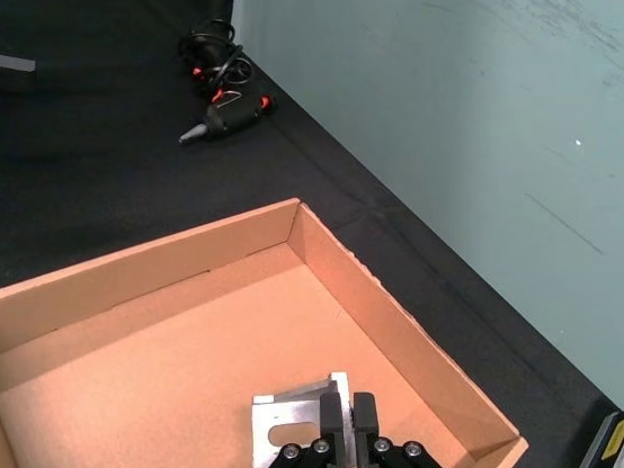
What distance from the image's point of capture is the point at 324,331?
0.927 feet

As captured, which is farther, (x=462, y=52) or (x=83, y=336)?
(x=462, y=52)

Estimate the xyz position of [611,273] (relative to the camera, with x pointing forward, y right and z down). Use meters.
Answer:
(0.535, 0.366, 0.049)

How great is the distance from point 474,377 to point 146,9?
1.768 feet

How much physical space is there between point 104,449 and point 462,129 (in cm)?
59.6

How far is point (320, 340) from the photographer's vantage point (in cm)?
27.7

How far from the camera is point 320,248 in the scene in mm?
301

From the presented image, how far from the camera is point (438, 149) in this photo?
0.68m

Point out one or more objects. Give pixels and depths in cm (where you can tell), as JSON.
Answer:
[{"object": "angle iron", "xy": [293, 425]}, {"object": "box floor", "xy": [146, 404], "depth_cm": 21.9}]

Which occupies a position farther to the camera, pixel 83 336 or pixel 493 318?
pixel 493 318

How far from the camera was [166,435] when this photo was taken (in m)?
0.21

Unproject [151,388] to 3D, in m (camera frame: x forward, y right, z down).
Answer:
(0.226, -0.083, 0.080)

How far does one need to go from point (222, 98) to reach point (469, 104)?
0.38 m

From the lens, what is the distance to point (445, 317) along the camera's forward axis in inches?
12.71

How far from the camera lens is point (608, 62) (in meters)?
0.48

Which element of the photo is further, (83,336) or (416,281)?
(416,281)

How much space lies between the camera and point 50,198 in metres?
0.30

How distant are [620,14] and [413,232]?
339mm
